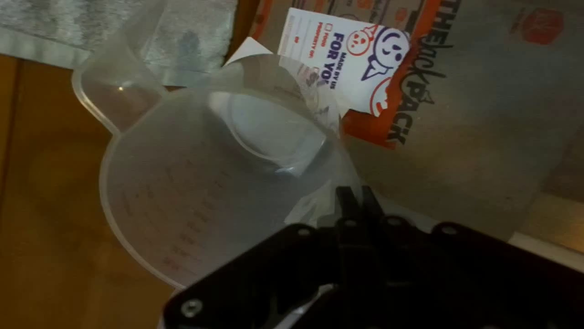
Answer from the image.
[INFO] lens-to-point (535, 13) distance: 23.2 cm
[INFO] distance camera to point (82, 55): 22.1 cm
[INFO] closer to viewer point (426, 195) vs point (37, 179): point (37, 179)
